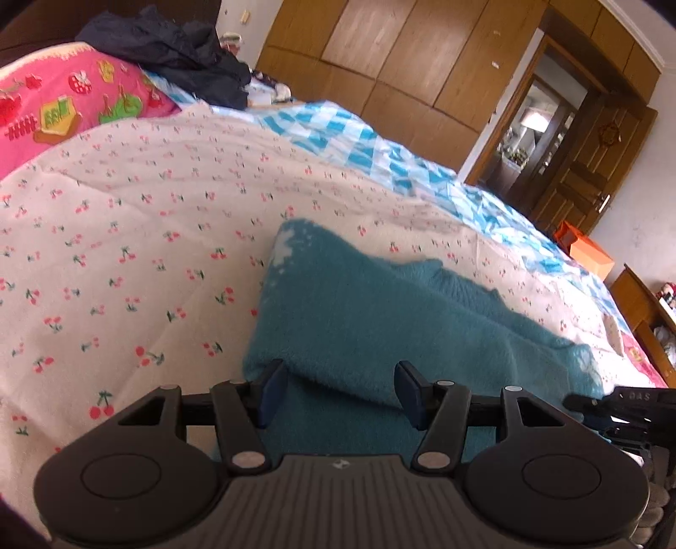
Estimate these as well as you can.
Measured from the camera, the spot at pixel (x=524, y=182) sits behind the spot at pixel (x=310, y=459) by 3224 millimetres.
From the camera's viewpoint, the farther of the spot at pixel (x=460, y=57) and the spot at pixel (x=584, y=217) is the spot at pixel (x=584, y=217).
A straight line from the spot at pixel (x=460, y=57) to the spot at pixel (x=584, y=217) would be 1553 millimetres long.
